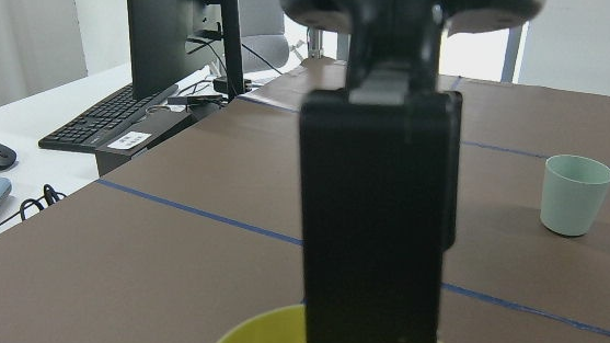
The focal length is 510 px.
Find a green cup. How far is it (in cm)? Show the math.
Pixel: (576, 181)
Opposite edges: (556, 232), (584, 156)
Span in the image = √((584 - 556)² + (232 - 156)²) = 81 px
Actual span ≈ 10.6 cm
Depth = focal length × actual span / span in the image = 510 × 10.6 / 81 = 66.7 cm
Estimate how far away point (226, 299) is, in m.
0.540
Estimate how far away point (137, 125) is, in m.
1.063
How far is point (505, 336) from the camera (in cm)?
49.5
